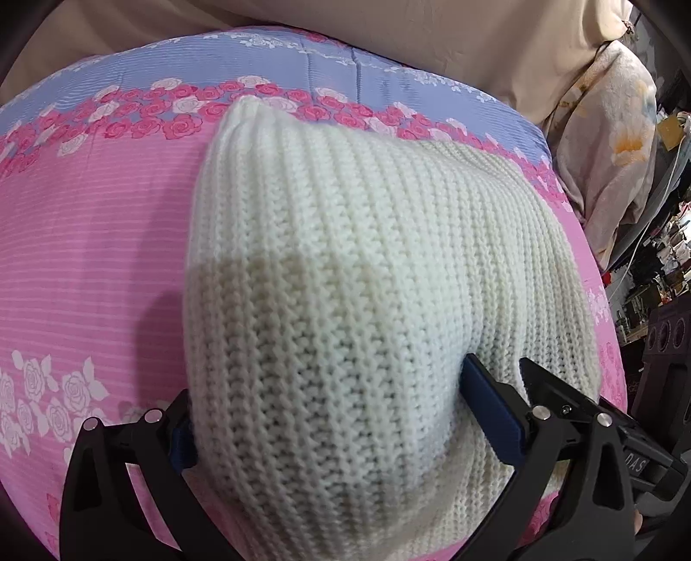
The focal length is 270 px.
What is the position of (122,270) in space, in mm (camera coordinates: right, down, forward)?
(-107, -5, 94)

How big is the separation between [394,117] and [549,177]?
362 millimetres

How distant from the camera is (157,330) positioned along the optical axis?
92 mm

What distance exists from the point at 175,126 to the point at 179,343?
0.158 metres

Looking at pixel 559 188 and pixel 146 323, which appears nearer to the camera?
pixel 146 323

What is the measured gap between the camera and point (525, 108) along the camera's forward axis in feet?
1.312

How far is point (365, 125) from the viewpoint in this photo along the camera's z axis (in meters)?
0.227

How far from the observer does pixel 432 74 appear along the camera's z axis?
368 mm

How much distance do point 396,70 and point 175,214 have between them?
0.421 m

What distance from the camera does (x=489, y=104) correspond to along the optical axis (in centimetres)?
37.6

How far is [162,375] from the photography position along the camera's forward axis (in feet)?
0.283

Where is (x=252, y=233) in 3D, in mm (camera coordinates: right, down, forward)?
(-29, -15, 79)

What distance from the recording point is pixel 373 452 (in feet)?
0.211

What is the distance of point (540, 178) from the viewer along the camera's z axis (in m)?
0.370

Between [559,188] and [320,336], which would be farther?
[559,188]

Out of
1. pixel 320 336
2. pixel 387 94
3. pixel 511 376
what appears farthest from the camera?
pixel 387 94

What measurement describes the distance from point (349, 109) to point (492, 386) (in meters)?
0.270

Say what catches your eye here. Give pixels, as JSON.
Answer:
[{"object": "floral cloth", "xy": [613, 151]}, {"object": "folded white knit sweater", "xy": [345, 281]}]
